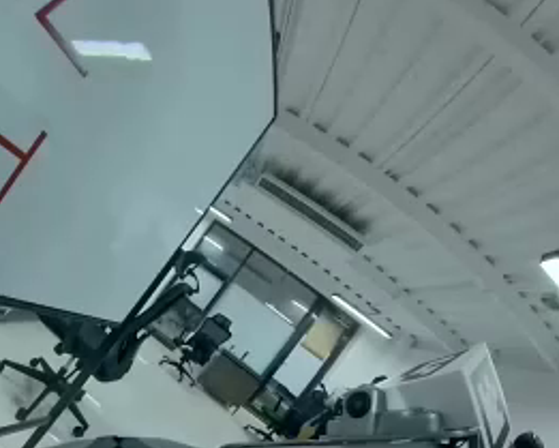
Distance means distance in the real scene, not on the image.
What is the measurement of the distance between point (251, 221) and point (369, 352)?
2.241 meters

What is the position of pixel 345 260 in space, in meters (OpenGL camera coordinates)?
(0.776, -0.408, -4.058)

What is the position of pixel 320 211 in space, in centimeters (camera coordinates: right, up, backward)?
(42.3, 13.4, -366.7)

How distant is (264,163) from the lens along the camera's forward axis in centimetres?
354.6

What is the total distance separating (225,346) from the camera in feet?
12.051

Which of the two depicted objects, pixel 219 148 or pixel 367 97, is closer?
pixel 219 148

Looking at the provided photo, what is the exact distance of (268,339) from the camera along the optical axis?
12.616 feet

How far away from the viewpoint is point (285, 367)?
382.3 centimetres

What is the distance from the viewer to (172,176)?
0.728 metres

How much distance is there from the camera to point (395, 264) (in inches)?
151.57

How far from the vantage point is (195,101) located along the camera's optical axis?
67.0 cm

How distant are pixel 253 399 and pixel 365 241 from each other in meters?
2.148

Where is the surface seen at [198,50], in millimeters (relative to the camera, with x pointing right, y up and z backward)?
(-127, 333, -594)

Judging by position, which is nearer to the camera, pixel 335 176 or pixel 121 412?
pixel 121 412

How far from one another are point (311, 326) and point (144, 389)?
222.7cm

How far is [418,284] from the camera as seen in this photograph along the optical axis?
388.7 centimetres

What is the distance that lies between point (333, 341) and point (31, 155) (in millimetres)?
4205

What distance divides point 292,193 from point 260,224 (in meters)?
0.681

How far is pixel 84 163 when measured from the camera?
1.484 feet

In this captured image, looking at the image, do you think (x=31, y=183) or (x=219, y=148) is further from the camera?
(x=219, y=148)

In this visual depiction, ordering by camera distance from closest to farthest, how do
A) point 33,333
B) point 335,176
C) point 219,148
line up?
point 219,148 < point 33,333 < point 335,176

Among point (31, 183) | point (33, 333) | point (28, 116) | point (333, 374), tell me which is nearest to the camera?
point (28, 116)

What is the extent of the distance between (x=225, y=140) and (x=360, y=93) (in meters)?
1.715
